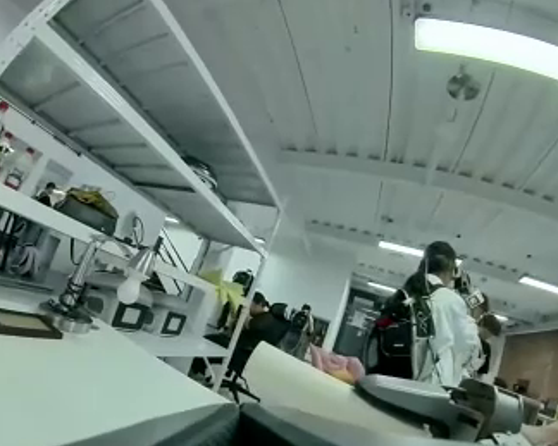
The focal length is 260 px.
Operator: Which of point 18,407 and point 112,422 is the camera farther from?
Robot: It's point 112,422.
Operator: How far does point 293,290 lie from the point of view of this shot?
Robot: Estimated at 15.4 feet.
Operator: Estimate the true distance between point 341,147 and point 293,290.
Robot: Best guess: 9.2 feet.
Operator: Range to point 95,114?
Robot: The depth is 2.6 feet.
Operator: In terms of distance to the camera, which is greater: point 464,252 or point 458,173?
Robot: Looks like point 464,252.
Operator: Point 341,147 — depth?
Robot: Estimated at 9.3 feet.
